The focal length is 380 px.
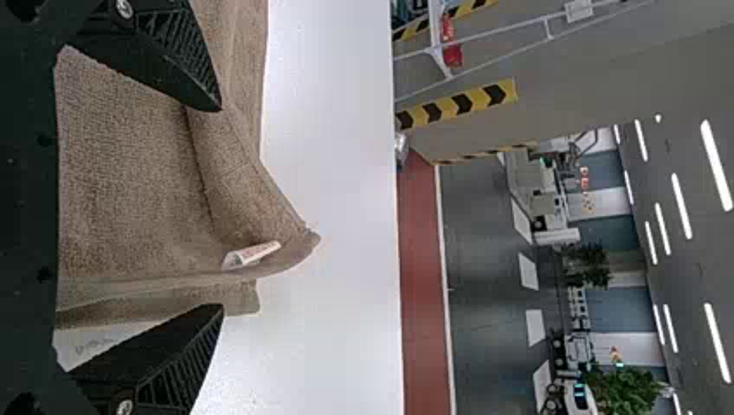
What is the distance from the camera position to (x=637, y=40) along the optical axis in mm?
1777

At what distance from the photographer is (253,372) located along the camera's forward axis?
25.4cm

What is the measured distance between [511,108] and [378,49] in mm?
1923

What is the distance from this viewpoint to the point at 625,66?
1865mm

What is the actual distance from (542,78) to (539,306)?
6.363m

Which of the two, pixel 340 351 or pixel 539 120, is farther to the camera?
pixel 539 120

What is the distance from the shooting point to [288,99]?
331 millimetres

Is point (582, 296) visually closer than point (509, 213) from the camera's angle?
No

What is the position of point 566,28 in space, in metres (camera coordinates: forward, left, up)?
(1.973, -1.028, 0.941)

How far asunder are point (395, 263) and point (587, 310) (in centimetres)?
1553.5

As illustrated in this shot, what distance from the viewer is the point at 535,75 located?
6.564 feet

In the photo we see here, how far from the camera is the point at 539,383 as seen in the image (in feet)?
19.592

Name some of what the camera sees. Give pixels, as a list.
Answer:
- small white tag (251, 255)

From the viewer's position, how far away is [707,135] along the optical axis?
506.0 cm

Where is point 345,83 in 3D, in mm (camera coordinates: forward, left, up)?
(421, 31, 137)

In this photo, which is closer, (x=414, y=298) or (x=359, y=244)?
(x=359, y=244)

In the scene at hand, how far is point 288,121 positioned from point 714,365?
9.526m

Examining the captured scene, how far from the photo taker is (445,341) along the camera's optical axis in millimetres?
2850
